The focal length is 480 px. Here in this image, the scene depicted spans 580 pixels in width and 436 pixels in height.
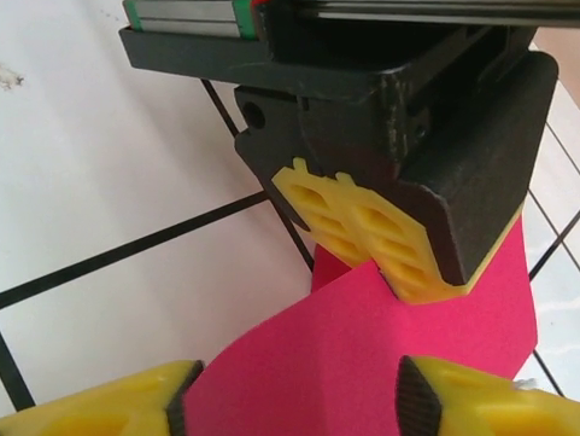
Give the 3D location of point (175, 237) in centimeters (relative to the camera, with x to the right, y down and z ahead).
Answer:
(-3.6, 0.6, 15.0)

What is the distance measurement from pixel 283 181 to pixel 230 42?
39mm

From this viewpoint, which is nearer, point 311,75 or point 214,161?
point 311,75

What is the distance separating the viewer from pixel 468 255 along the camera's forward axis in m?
0.095

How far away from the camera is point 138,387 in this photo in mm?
79

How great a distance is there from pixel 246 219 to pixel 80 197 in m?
0.056

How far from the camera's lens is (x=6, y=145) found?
13.2cm

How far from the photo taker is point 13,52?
0.474 feet

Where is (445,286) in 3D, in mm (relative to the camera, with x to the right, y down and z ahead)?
(35, 16, 108)

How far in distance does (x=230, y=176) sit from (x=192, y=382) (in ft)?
0.329

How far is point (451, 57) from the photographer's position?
7.7 centimetres

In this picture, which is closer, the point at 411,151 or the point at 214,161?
the point at 411,151

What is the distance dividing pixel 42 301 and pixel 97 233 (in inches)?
0.94

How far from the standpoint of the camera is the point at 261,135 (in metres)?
0.104

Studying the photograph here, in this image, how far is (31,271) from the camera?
12.3 cm

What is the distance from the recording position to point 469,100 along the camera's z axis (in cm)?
9.2

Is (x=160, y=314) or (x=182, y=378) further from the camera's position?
(x=160, y=314)

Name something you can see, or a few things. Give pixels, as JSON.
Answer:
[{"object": "paper", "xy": [367, 361]}]
